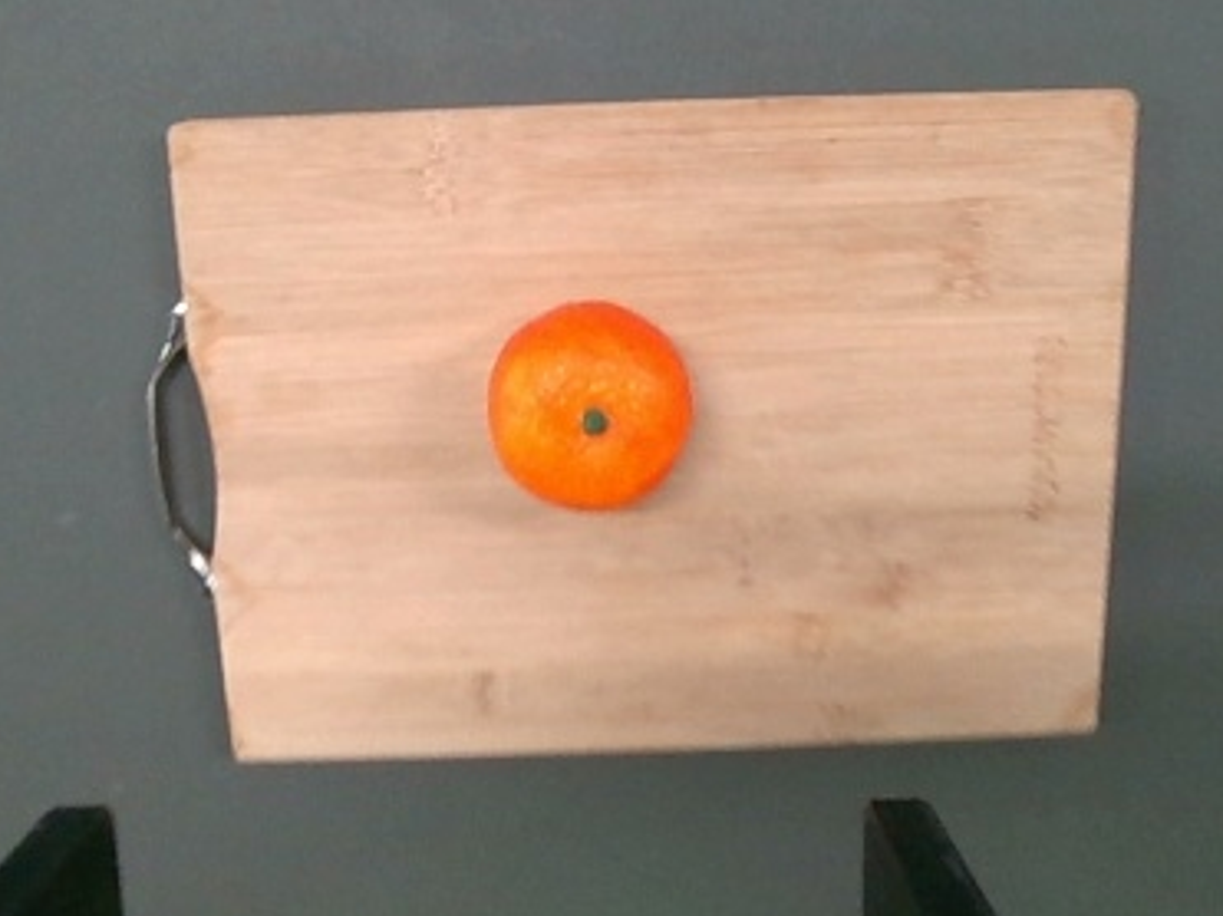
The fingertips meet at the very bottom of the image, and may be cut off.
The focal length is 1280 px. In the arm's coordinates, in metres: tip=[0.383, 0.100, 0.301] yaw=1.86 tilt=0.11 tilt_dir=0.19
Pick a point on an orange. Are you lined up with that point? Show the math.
Orange: at (591, 387)
Going straight down, the gripper lands at: (551, 448)
Offset right in the picture ~ 0.013 m
Offset up in the picture ~ 0.019 m
Picture right, in the arm's axes = (cos(yaw), sin(yaw)) = (cos(1.86), sin(1.86)) = (-0.285, 0.958)
Picture up, in the arm's axes = (-sin(yaw), cos(yaw)) = (-0.958, -0.285)
Move = offset right * picture right + offset up * picture up = 0.013 * (-0.285, 0.958) + 0.019 * (-0.958, -0.285) = (-0.022, 0.007) m
Target = tip + move = (0.383, 0.100) + (-0.022, 0.007) = (0.361, 0.107) m
Length of the move = sqrt((-0.022)**2 + 0.007**2) = 0.023 m
Lined up (within 0.02 m)? 0.023 >= 0.02, so no
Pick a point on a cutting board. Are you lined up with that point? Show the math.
Cutting board: at (885, 275)
Going straight down, the gripper lands at: (551, 448)
Offset right in the picture ~ 0.115 m
Offset up in the picture ~ 0.047 m
Picture right, in the arm's axes = (cos(yaw), sin(yaw)) = (cos(1.86), sin(1.86)) = (-0.285, 0.958)
Picture up, in the arm's axes = (-sin(yaw), cos(yaw)) = (-0.958, -0.285)
Move = offset right * picture right + offset up * picture up = 0.115 * (-0.285, 0.958) + 0.047 * (-0.958, -0.285) = (-0.078, 0.097) m
Target = tip + move = (0.383, 0.100) + (-0.078, 0.097) = (0.305, 0.197) m
Length of the move = sqrt((-0.078)**2 + 0.097**2) = 0.124 m
Lined up (within 0.02 m)? 0.124 >= 0.02, so no
